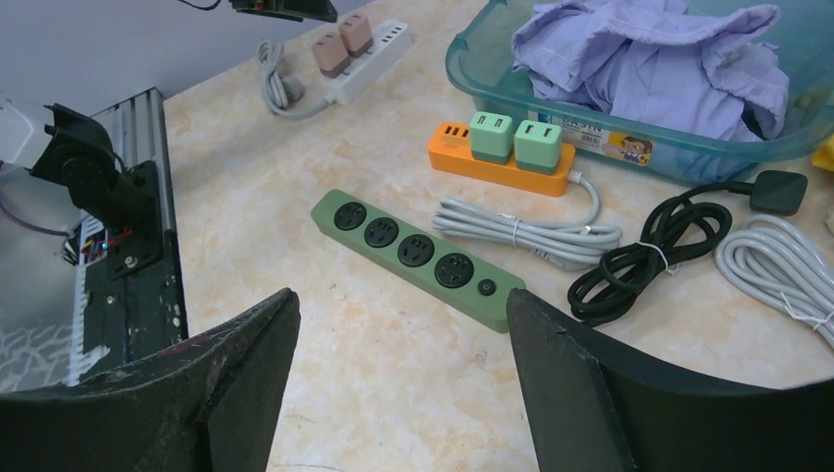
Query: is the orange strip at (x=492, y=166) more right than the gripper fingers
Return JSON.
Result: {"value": true}
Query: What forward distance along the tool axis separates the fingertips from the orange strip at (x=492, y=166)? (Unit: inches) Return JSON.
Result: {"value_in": 10.7}
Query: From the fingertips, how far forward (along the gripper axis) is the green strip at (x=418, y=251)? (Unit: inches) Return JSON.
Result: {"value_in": 7.0}
